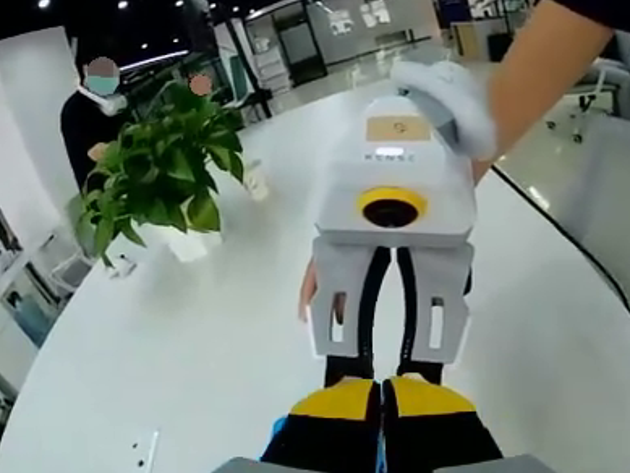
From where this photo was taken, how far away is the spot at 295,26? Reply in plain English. Roughly 541.5 cm from the viewpoint.
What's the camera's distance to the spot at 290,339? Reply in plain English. It's roughly 41.8 cm from the lens.
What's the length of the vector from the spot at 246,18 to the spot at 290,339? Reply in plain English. Somewhere around 663.8 cm.
